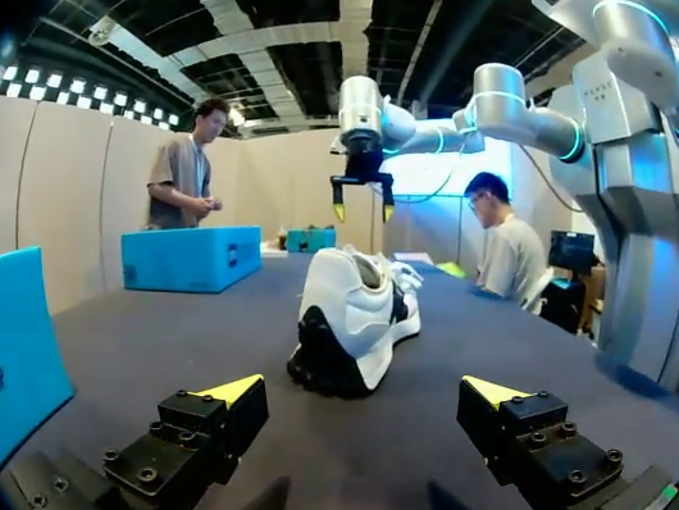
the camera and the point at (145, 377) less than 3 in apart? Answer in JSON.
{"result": false}
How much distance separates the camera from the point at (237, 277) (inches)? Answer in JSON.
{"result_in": 26.4}
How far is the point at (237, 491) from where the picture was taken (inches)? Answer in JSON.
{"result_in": 4.1}
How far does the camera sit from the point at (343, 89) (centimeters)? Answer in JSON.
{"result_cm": 58.5}
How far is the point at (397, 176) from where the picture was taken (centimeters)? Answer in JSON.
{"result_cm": 217.5}
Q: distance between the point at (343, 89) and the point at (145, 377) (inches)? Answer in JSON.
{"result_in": 27.0}
